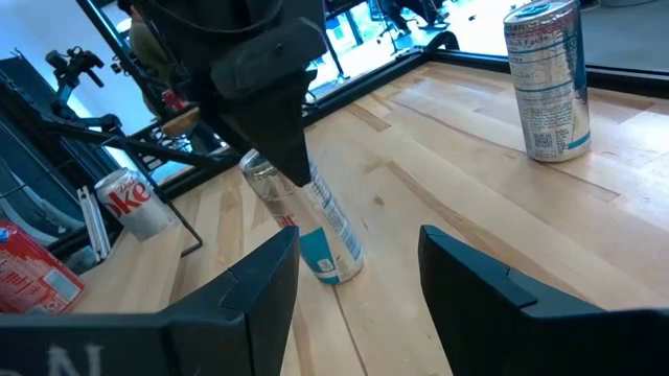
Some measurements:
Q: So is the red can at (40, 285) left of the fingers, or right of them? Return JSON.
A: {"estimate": "left"}
